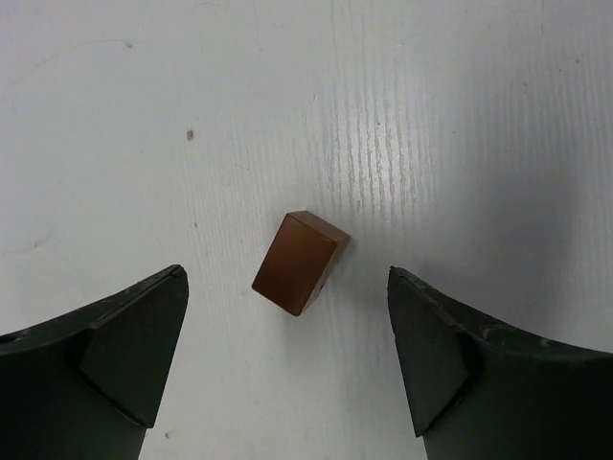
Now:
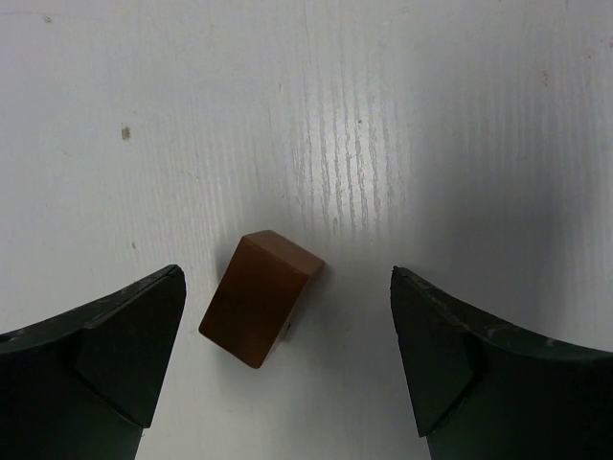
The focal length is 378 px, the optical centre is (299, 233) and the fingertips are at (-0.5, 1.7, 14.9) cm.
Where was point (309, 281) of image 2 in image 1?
[336, 251]
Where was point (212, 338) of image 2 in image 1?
[263, 291]
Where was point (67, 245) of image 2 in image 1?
[141, 226]
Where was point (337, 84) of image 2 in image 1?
[360, 94]
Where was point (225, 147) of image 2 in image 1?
[270, 145]
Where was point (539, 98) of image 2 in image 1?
[520, 103]
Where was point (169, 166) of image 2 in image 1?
[224, 160]
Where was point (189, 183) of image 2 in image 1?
[241, 174]
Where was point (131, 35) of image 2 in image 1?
[195, 57]
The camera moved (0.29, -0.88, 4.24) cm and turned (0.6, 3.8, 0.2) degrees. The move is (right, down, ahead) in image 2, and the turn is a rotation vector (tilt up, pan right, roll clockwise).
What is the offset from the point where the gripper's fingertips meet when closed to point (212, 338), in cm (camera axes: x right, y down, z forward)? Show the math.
Same point in image 1: (263, 291)
Lens distortion: small
Without the rotation = (263, 291) rotated by (-0.6, -3.8, -0.2) degrees = (238, 296)
Parallax in y = 296 - 338 = -42 px
Pixels from centre = 296 - 233 = 63 px
Depth = (focal length * move down - pixels from centre * move ahead) / parallax = (378 * (-0.88) - 63 * 4.24) / (-42) = (-332.64 - 267.12) / (-42) = -599.76 / (-42) = 14.3 cm
Right of the camera = (x - centre x) * depth / focal length = (212 - 299) * 14.3 / 378 = -3.3 cm
Down from the camera = (y - centre y) * depth / focal length = (338 - 233) * 14.3 / 378 = 4.0 cm
Offset = (right, down, depth) - fingertips = (-3.3, 4.0, 14.3) - (-0.5, 1.7, 14.9) = (-2.8, 2.3, -0.6) cm
Between the fingers? maybe
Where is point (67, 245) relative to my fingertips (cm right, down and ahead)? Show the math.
Same point in image 1: (141, 226)
Lens distortion: small
Without the rotation = (141, 226) rotated by (-0.6, -3.8, -0.2) degrees = (111, 230)
Parallax in x = 111 - 67 = 44 px
Pixels from centre = 111 - 299 = -188 px
Depth = (focal length * move right - pixels from centre * move ahead) / parallax = (378 * 0.29 - (-188) * 4.24) / 44 = (109.62 - (-797.12)) / 44 = 906.74 / 44 = 20.6 cm
Right of the camera ~ -12.8 cm
Down from the camera ~ 0.7 cm
Offset = (right, down, depth) - fingertips = (-12.8, 0.7, 20.6) - (-0.5, 1.7, 14.9) = (-12.3, -1.0, 5.7) cm
Between the fingers? no
